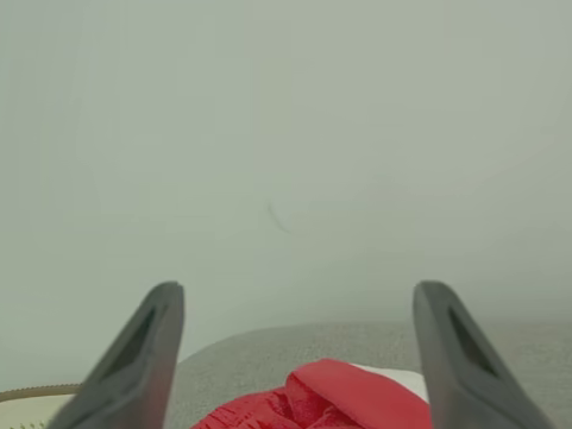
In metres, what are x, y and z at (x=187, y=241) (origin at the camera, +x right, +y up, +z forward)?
(-0.100, -0.027, 0.566)

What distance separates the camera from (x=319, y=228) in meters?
0.534

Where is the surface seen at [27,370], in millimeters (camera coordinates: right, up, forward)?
(-313, -188, 679)

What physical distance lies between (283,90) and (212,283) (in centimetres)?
20.8

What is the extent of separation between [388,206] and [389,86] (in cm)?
10.5

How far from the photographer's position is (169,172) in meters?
0.542

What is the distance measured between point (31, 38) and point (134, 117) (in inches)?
4.51

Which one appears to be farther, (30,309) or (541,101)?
(30,309)

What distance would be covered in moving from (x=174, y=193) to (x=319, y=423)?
13.85 inches

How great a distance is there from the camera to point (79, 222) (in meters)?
0.582

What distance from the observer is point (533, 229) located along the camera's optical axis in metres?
0.493

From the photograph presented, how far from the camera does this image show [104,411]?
0.252 feet

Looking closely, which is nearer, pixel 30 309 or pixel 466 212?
pixel 466 212

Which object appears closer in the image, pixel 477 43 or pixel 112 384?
pixel 112 384

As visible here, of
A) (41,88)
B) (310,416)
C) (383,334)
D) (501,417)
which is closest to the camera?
(501,417)

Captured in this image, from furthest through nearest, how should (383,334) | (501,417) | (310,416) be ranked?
(383,334)
(310,416)
(501,417)

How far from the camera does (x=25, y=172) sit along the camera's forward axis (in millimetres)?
573

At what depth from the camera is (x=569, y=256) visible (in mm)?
496

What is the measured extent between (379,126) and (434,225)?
0.101 metres

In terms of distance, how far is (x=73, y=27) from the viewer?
0.508 meters

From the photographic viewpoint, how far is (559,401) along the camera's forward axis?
1.012 ft

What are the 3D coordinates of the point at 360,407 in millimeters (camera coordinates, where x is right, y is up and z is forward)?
(29, -77, 226)

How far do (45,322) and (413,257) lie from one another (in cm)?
41.4
